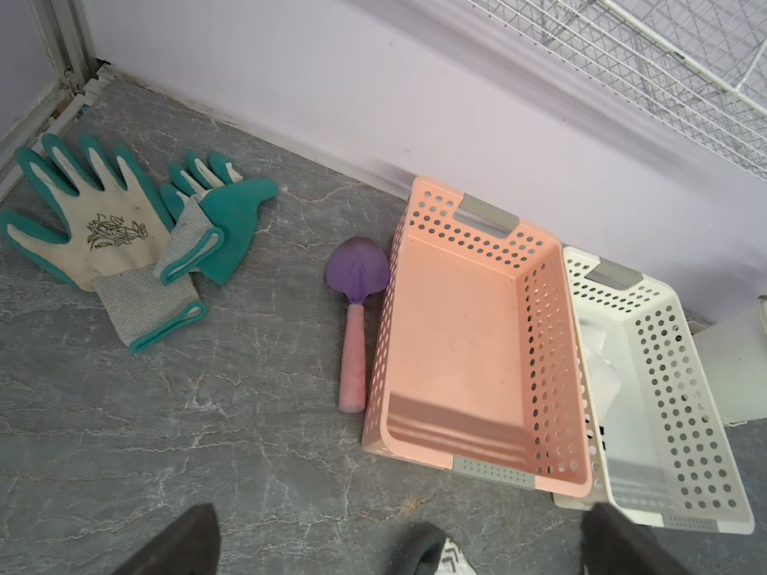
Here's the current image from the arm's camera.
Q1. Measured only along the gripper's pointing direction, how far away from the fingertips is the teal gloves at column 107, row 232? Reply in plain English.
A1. The teal gloves at column 107, row 232 lie ahead of the gripper tips, along the gripper axis, by 275 mm.

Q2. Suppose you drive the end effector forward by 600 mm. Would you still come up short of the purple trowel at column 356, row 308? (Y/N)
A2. N

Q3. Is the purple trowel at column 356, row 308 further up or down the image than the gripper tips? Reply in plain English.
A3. The purple trowel at column 356, row 308 is further up in the image.

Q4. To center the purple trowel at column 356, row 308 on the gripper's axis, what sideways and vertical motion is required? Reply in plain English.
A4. In the gripper frame, pointing the fingers straight at the purple trowel at column 356, row 308 calls for a shift of 38 mm left and 86 mm down.

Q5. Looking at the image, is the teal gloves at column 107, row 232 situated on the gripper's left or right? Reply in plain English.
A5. To reach the teal gloves at column 107, row 232, the hand has to go left.

